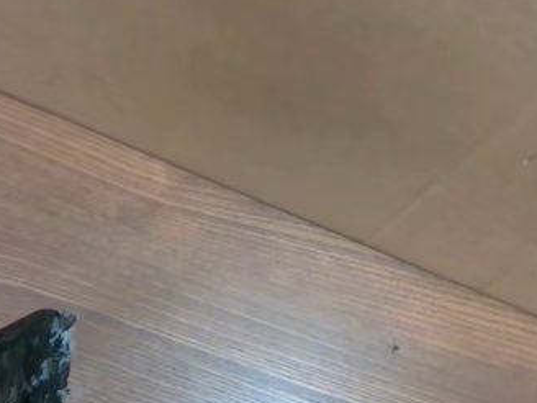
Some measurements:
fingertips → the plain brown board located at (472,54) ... 298 millimetres
